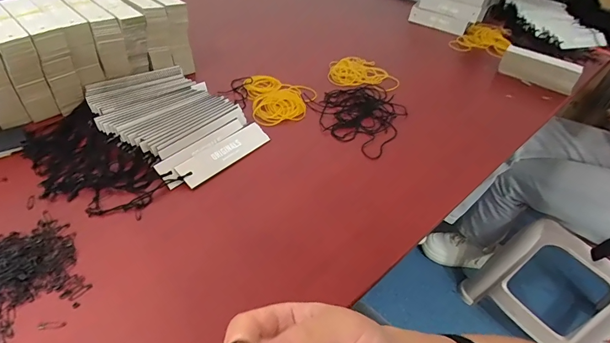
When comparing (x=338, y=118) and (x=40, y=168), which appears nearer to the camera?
(x=40, y=168)

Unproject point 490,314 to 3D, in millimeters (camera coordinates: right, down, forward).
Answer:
(611, 471, 1190)

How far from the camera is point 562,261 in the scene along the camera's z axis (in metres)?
1.33

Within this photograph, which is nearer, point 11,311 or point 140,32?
point 11,311

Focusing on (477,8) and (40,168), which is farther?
(477,8)

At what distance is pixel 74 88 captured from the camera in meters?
0.47

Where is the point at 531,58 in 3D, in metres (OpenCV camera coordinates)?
(0.424, -0.212, 0.675)

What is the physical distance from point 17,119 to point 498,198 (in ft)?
3.68

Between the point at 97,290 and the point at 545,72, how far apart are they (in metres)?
0.77

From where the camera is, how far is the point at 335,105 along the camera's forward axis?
55.7 centimetres

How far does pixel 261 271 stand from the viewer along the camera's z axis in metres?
0.37

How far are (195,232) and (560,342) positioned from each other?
111.2 cm

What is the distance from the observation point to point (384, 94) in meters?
0.59

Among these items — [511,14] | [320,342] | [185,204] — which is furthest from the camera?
[511,14]

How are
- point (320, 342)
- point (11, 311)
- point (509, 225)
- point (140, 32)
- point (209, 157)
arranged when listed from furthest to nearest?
point (509, 225), point (140, 32), point (209, 157), point (11, 311), point (320, 342)

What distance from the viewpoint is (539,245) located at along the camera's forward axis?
3.162 ft

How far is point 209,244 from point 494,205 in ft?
3.21

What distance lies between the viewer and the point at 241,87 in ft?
1.85

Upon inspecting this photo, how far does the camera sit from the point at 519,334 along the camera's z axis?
1.12 m

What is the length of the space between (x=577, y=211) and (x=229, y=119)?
34.37 inches

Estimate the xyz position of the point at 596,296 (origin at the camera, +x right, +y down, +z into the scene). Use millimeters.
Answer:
(1015, 435, 1255)

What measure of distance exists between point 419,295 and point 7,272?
46.70 inches

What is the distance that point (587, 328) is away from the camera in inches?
35.92
